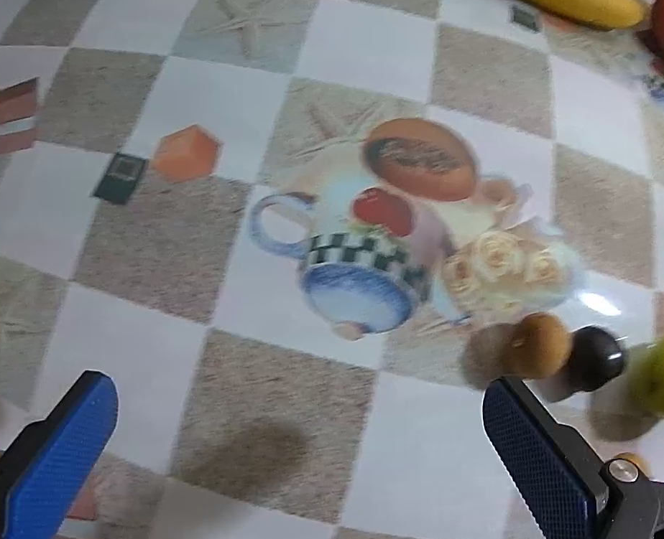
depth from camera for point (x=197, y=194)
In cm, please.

18 cm

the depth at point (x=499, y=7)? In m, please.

0.22 m

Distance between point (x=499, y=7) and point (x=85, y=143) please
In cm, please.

25 cm

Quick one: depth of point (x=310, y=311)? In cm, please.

17 cm

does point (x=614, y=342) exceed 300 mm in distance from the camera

No

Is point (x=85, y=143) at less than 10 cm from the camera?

No

